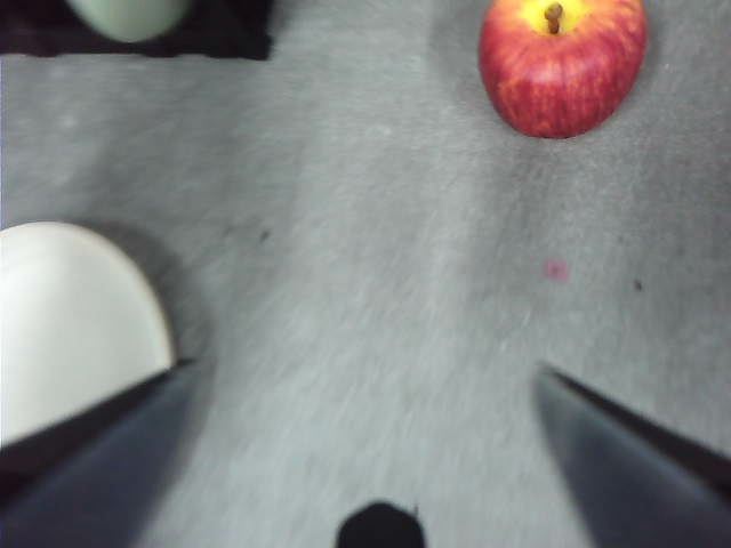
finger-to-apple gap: 16.8 cm.
